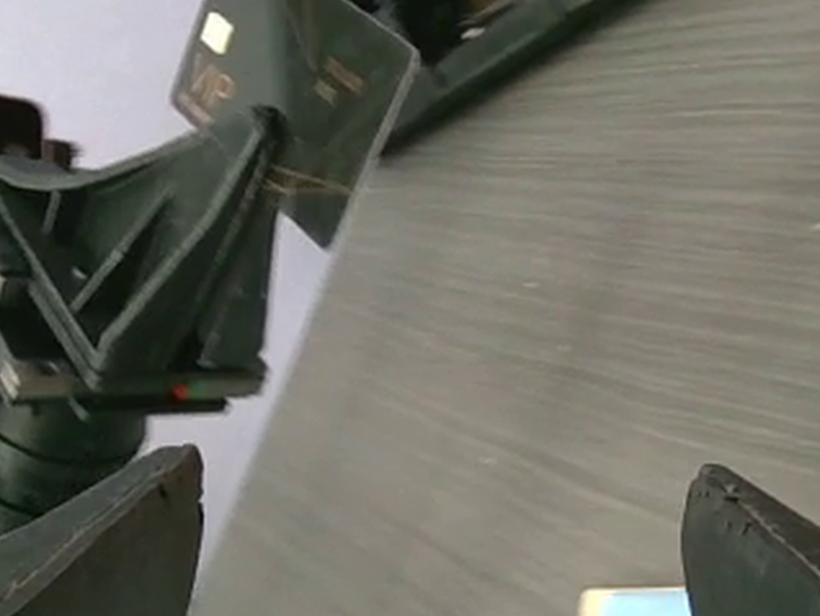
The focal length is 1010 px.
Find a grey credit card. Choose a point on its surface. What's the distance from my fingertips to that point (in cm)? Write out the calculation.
Where the fingertips would meet: pixel (436, 484), depth ≈ 14.9 cm
Grey credit card: pixel (282, 42), depth ≈ 25.6 cm
Forward = object depth - fingertip depth = 25.6 - 14.9 = 10.7 cm
Right of the fingertips ≈ -4.1 cm
Down from the fingertips ≈ -9.9 cm
Total distance = √(forward² + right² + down²) = √(10.7² + (-4.1)² + (-9.9)²) = 15.1 cm
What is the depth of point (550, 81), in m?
0.617
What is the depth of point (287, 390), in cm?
75.0
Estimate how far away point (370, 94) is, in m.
0.261
